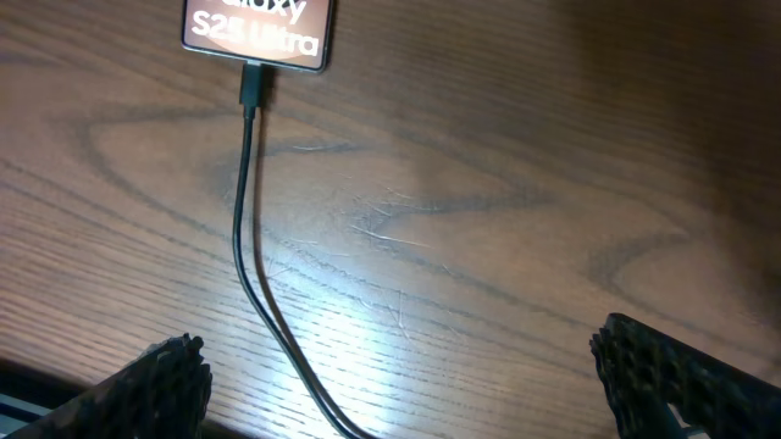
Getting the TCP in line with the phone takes 6.6 centimetres left and 7.4 centimetres up.
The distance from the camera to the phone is 22.5 centimetres.
